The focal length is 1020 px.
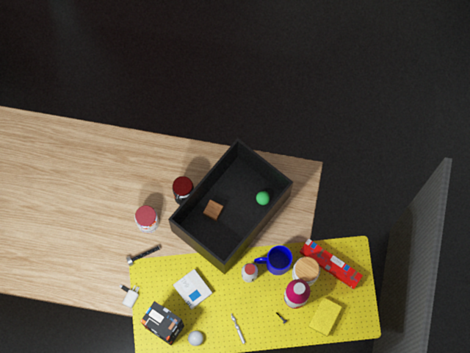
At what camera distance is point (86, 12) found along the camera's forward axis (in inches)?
155.70

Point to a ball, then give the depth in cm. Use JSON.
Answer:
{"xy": [195, 338], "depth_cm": 283.3}

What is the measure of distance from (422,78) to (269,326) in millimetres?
1428

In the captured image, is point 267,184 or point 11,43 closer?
point 267,184

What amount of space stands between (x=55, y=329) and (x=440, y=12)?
1.888 meters

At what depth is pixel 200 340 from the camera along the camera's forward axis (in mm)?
2840

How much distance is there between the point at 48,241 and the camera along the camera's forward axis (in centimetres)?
294.4

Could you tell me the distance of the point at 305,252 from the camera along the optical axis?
2.901 metres

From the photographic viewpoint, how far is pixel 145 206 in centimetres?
286.4

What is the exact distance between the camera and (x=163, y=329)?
8.872 ft

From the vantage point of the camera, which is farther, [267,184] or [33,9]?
[33,9]

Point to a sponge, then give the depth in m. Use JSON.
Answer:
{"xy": [325, 316], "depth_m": 2.865}

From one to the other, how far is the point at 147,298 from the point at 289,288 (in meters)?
0.419

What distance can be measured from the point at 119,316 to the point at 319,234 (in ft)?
2.581

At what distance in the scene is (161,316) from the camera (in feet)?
8.901

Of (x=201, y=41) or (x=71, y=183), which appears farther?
(x=201, y=41)

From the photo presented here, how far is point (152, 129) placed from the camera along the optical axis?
12.591 feet

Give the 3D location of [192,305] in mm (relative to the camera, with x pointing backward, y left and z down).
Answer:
(-2870, 119, 363)

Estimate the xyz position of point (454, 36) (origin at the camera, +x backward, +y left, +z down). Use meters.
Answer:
(-3.936, -0.846, -0.540)
